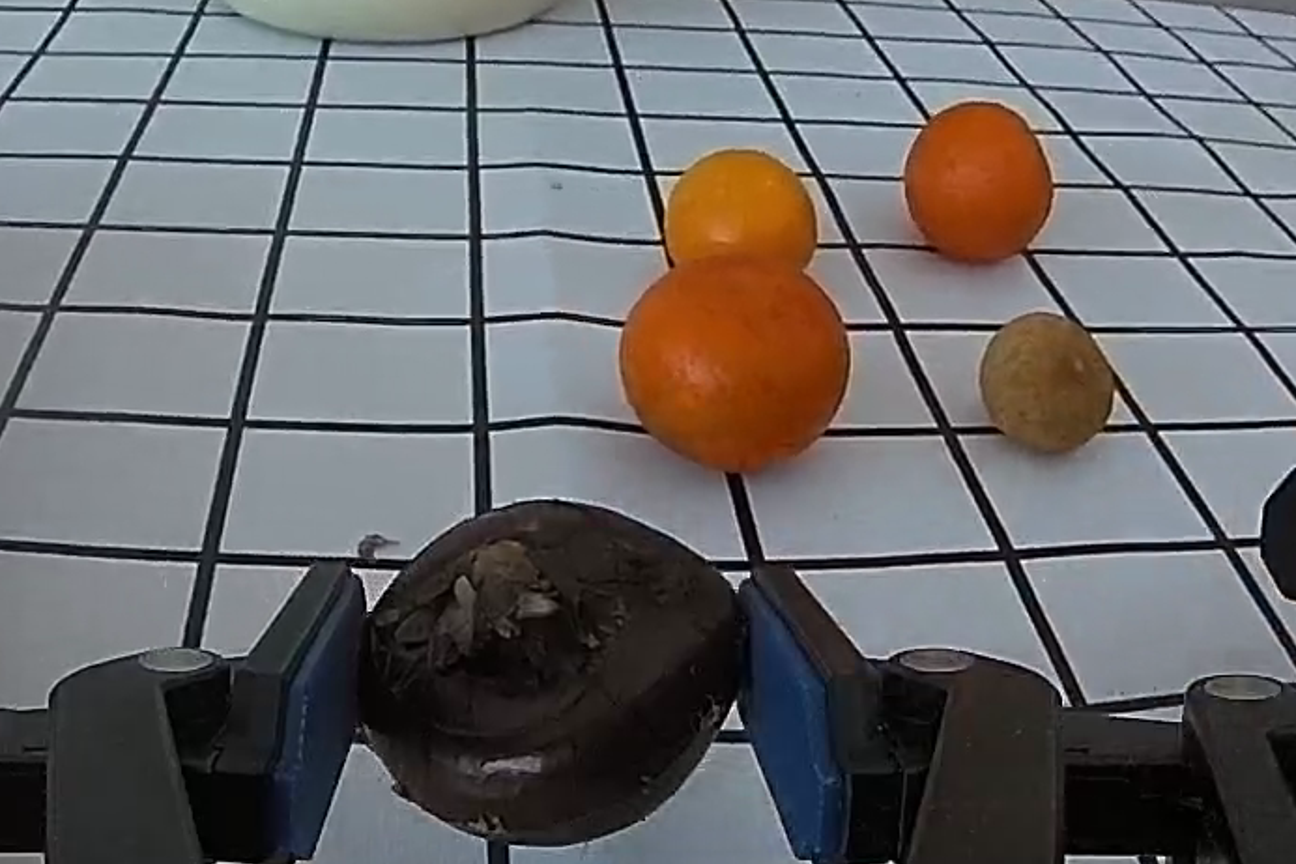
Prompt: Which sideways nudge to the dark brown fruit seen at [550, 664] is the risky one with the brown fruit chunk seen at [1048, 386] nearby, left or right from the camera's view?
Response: right

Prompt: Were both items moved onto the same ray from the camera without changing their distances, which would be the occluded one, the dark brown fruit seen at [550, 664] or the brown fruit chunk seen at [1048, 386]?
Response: the brown fruit chunk

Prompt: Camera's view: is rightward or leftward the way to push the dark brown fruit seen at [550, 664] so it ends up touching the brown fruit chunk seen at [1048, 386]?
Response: rightward

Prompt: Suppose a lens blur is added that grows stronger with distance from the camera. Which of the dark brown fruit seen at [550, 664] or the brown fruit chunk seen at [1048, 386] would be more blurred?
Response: the brown fruit chunk

